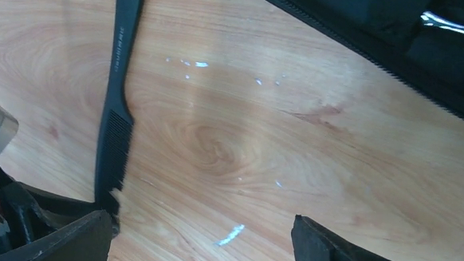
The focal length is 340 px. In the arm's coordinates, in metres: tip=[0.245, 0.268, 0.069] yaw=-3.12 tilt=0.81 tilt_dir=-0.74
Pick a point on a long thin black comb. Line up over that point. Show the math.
Long thin black comb: at (117, 120)
Going straight down, the gripper lands at: (265, 182)
Offset right in the picture ≈ -0.126 m
Offset up in the picture ≈ 0.023 m
Picture right, in the arm's axes = (cos(yaw), sin(yaw)) = (cos(-3.12), sin(-3.12)) = (-1.000, -0.022)
Picture up, in the arm's axes = (-sin(yaw), cos(yaw)) = (0.022, -1.000)
Move = offset right × picture right + offset up × picture up = -0.126 × (-1.000, -0.022) + 0.023 × (0.022, -1.000) = (0.127, -0.020) m
Goal = tip + move = (0.245, 0.268) + (0.127, -0.020) = (0.372, 0.248) m
Distance to move = √(0.127² + (-0.020)²) = 0.129 m
Lined up already (within 0.02 m)? 0.129 ≥ 0.02, so no
